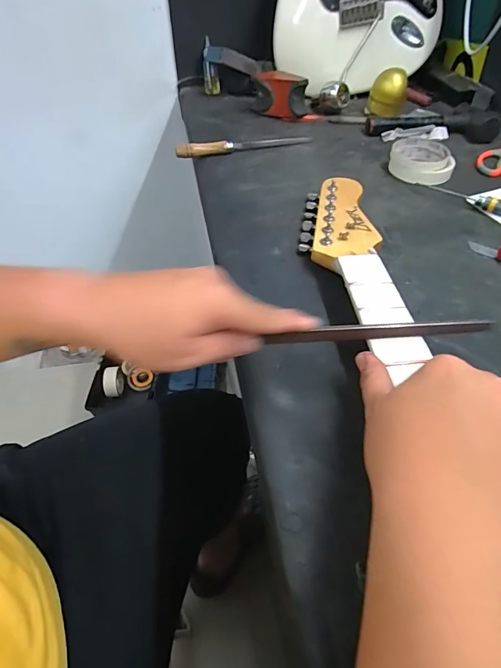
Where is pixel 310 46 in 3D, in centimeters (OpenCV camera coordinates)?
(11.7, -56.5, 74.5)

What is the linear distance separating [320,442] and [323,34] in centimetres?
79.0

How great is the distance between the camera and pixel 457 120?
2.169ft

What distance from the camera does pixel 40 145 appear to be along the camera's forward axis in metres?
1.238

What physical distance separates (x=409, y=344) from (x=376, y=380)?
0.067 meters

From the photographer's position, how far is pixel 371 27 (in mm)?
711

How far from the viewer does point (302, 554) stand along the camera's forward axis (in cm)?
24.7

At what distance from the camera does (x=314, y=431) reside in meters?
0.304

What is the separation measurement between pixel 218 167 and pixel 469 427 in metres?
0.532

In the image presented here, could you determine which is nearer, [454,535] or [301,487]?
[454,535]

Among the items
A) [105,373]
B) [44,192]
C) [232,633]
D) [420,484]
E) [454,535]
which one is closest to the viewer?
[454,535]

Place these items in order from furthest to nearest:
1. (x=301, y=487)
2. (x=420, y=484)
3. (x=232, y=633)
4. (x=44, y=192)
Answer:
(x=44, y=192)
(x=232, y=633)
(x=301, y=487)
(x=420, y=484)

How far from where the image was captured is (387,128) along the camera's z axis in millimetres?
662

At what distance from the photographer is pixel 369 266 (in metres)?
0.384

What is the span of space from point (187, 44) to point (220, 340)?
0.840 metres

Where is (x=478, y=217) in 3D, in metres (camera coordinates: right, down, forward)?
(0.303, -0.156, 0.506)

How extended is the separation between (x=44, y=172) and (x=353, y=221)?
1287 mm

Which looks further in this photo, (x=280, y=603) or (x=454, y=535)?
(x=280, y=603)

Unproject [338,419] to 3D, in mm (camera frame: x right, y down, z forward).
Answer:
(72, 70, 310)

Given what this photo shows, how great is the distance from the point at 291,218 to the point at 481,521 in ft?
1.338

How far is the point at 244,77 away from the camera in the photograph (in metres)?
0.775

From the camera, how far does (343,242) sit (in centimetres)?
43.1

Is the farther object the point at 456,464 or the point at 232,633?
the point at 232,633
